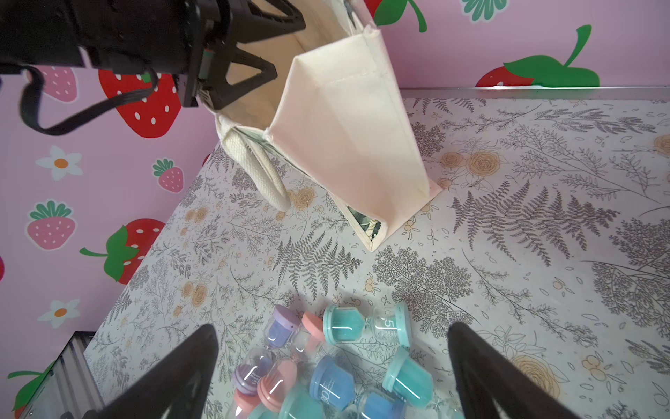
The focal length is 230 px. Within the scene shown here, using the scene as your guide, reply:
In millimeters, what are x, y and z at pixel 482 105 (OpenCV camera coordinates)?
(242, -149, 374)

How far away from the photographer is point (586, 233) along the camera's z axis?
25.6 centimetres

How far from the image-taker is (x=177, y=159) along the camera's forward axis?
0.65 metres

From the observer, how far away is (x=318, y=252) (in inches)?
15.23

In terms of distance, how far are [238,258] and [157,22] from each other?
37.3cm

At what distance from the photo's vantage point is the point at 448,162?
1.171ft

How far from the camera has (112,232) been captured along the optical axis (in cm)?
57.6

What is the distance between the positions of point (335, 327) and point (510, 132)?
13.80 inches

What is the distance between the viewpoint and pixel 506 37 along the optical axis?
1.088 ft

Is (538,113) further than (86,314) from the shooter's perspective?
No

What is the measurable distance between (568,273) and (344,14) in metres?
0.32

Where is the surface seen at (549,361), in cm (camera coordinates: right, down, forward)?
(21.2, 14.2, 22.8)

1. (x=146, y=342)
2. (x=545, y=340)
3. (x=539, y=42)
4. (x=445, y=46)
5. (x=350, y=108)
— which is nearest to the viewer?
(x=350, y=108)

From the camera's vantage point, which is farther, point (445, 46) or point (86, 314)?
point (86, 314)

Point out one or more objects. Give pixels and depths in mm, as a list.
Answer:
- teal hourglass (362, 322): 289 mm

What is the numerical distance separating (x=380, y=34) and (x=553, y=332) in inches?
12.00

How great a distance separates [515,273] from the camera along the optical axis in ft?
0.88

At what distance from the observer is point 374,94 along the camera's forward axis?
18.7 cm
